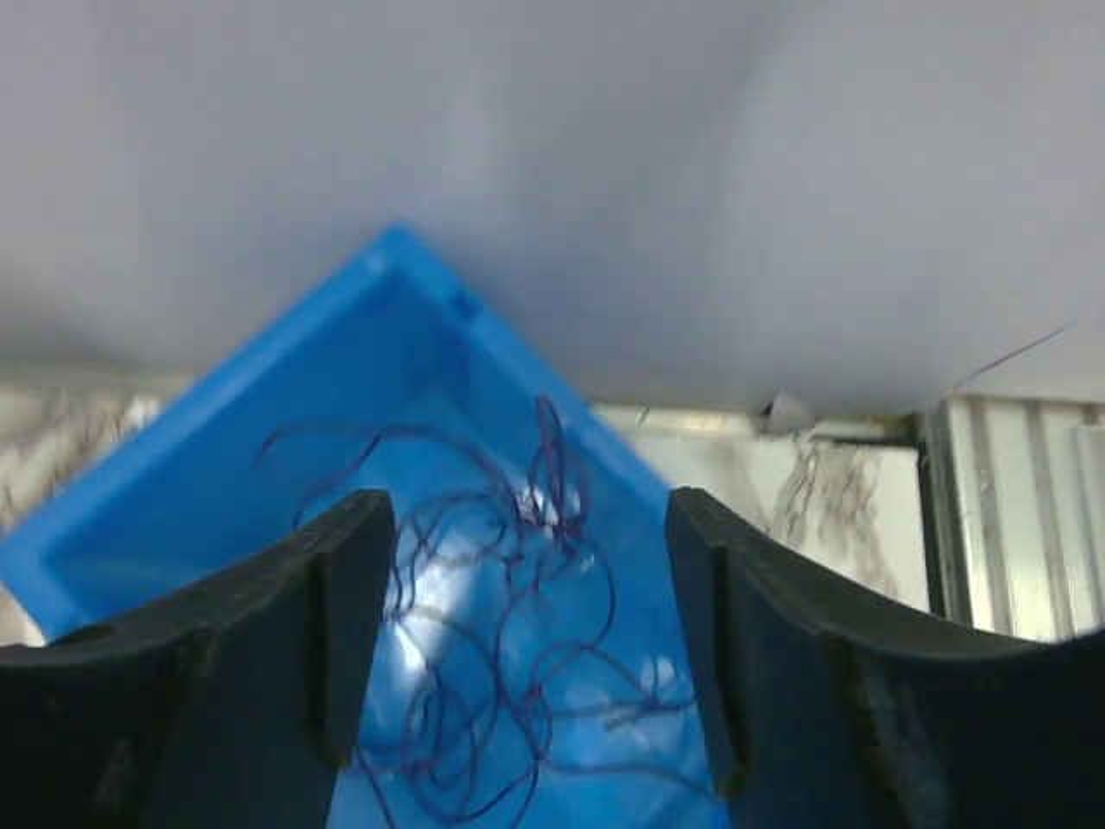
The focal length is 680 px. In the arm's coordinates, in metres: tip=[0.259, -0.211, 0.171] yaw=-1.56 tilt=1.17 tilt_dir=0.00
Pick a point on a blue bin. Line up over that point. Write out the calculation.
Blue bin: pixel (389, 344)
Going straight down, the gripper lands at: (534, 569)
Offset right in the picture ≈ -0.052 m
Offset up in the picture ≈ 0.075 m
Picture right, in the arm's axes = (cos(yaw), sin(yaw)) = (cos(-1.56), sin(-1.56)) = (0.011, -1.000)
Picture up, in the arm's axes = (-sin(yaw), cos(yaw)) = (1.000, 0.011)
Move = offset right * picture right + offset up * picture up = -0.052 * (0.011, -1.000) + 0.075 * (1.000, 0.011) = (0.074, 0.053) m
Target = tip + move = (0.259, -0.211) + (0.074, 0.053) = (0.333, -0.158) m
Distance to move = sqrt(0.074^2 + 0.053^2) = 0.091 m
Lined up to begin with (within 0.02 m)? 0.091 >= 0.02, so no
